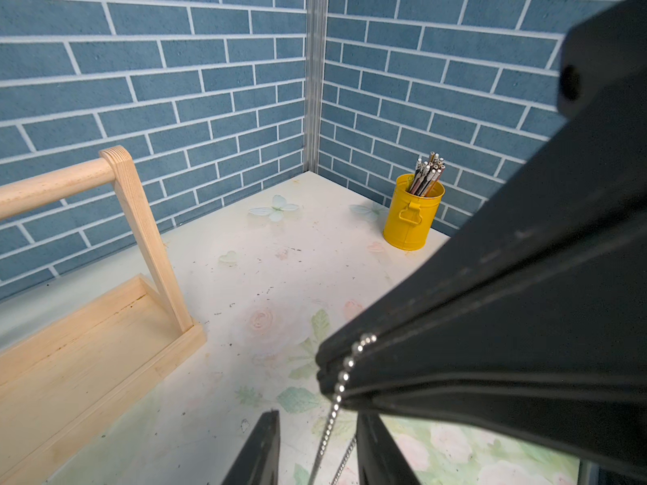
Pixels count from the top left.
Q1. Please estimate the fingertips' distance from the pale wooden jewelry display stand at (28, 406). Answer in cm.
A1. 41.0 cm

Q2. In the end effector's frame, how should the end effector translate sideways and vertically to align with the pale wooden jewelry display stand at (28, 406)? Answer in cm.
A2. 33.2 cm left and 19.2 cm down

